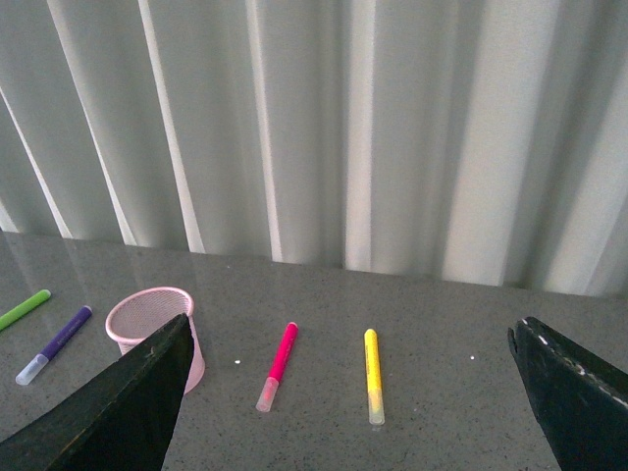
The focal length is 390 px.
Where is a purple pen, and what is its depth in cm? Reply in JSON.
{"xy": [40, 360], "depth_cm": 49.2}
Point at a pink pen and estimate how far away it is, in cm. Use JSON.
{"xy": [278, 368], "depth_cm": 46.8}
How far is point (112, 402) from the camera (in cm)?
6.8
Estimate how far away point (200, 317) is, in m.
0.567
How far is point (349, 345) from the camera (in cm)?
50.6
